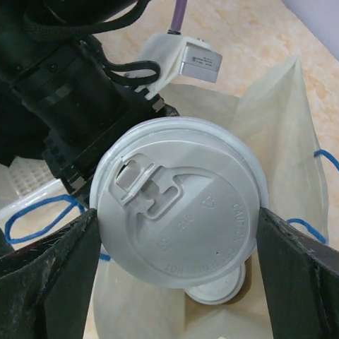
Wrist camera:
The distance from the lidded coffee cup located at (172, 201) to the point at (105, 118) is 10.4 cm.
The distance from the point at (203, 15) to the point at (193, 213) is 59.6 cm.
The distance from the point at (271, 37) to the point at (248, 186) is 58.7 cm.
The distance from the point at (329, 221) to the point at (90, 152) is 47.8 cm.
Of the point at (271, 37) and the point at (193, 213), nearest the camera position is the point at (193, 213).
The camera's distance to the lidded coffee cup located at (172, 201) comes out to 13.9 cm.
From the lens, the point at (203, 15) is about 62.7 cm away.
